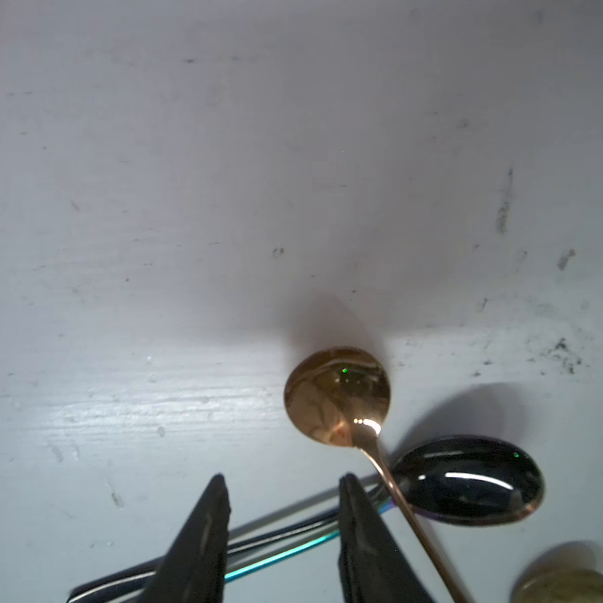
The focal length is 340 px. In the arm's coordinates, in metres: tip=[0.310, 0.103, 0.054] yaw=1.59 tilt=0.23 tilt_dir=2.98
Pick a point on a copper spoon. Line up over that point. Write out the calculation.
Copper spoon: at (338, 400)
Going straight down, the gripper lands at: (274, 407)
Error right in the image ≈ 0.023 m
Error up in the image ≈ 0.009 m
Image right, in the arm's axes = (cos(yaw), sin(yaw)) = (cos(1.59), sin(1.59)) = (-0.019, 1.000)
Image up, in the arm's axes = (-sin(yaw), cos(yaw)) = (-1.000, -0.019)
Move = error right · image right + error up · image up = 0.023 · (-0.019, 1.000) + 0.009 · (-1.000, -0.019) = (-0.009, 0.023) m
Target = tip + move = (0.310, 0.103) + (-0.009, 0.023) = (0.301, 0.126) m
Distance to move = √((-0.009)² + 0.023²) = 0.025 m
Lined up to begin with (within 0.02 m)? 0.025 ≥ 0.02, so no
